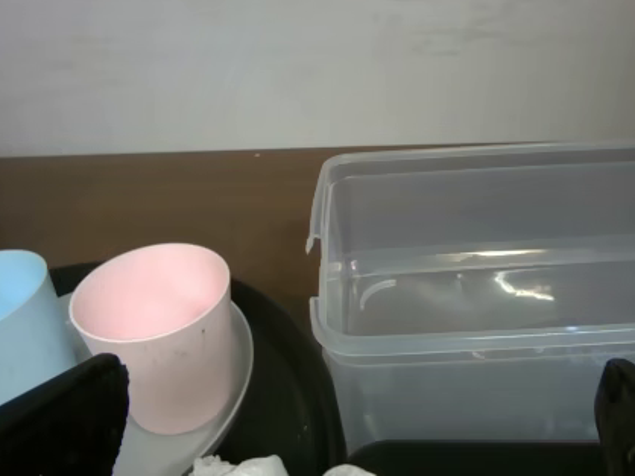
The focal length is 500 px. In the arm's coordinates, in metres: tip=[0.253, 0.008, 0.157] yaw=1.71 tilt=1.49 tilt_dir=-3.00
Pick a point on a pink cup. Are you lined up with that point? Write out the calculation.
Pink cup: at (152, 301)
Spot straight below the gripper: below the picture
Offset right in the picture ≈ -0.126 m
Offset up in the picture ≈ 0.155 m
Picture right, in the arm's axes = (cos(yaw), sin(yaw)) = (cos(1.71), sin(1.71)) = (-0.139, 0.990)
Picture up, in the arm's axes = (-sin(yaw), cos(yaw)) = (-0.990, -0.139)
Move = offset right × picture right + offset up × picture up = -0.126 × (-0.139, 0.990) + 0.155 × (-0.990, -0.139) = (-0.136, -0.146) m
Goal = tip + move = (0.253, 0.008) + (-0.136, -0.146) = (0.117, -0.138) m
Distance to move = √((-0.136)² + (-0.146)²) = 0.200 m
Lined up (within 0.02 m)? 0.200 ≥ 0.02, so no
